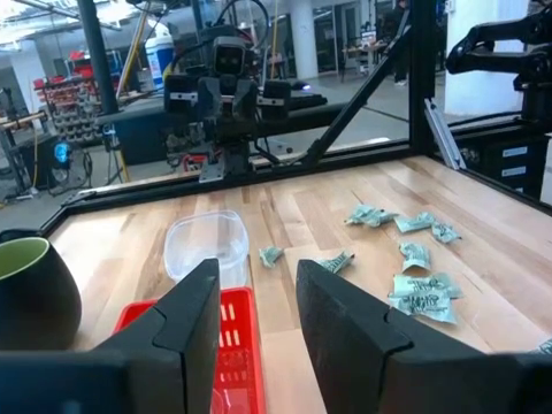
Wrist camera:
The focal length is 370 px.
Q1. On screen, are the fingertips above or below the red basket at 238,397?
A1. The fingertips appear above the red basket at 238,397 in the image.

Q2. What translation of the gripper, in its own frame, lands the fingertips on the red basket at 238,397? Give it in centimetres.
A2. You'd move 0.2 centimetres to the left, 13.9 centimetres down and 8.7 centimetres forward.

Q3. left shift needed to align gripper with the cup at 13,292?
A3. yes

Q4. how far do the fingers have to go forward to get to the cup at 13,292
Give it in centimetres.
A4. 16.6 centimetres or so.

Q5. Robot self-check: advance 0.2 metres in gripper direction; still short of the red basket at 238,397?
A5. no

